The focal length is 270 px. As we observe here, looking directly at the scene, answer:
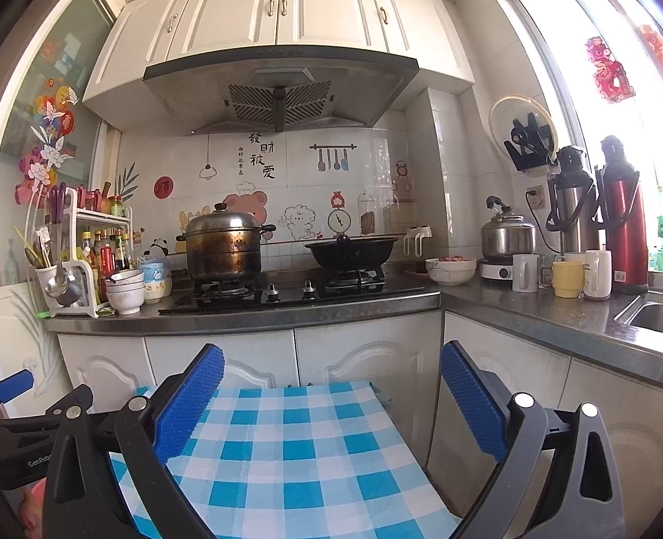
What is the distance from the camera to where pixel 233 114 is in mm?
939

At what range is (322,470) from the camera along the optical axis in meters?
0.34

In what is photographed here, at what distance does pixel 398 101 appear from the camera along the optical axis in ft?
3.52

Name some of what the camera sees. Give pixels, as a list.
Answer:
- sink (656, 317)

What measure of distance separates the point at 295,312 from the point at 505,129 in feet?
3.40

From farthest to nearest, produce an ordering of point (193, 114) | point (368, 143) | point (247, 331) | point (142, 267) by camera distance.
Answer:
point (368, 143) → point (193, 114) → point (142, 267) → point (247, 331)

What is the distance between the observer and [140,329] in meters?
0.54

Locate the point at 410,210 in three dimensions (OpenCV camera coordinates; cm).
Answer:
(37.4, -28.2, 121.9)

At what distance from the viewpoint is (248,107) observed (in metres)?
0.88

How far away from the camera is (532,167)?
2.382 feet

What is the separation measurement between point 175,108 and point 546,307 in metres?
1.27

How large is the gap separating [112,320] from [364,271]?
2.598ft

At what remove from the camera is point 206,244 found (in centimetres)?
72.9

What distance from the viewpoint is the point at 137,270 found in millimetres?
653

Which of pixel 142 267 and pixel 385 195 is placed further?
pixel 385 195

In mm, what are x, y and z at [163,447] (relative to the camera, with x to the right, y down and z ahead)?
(-54, 57, 59)

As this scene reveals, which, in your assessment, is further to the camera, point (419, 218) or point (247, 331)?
point (419, 218)

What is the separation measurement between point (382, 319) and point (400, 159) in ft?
2.82
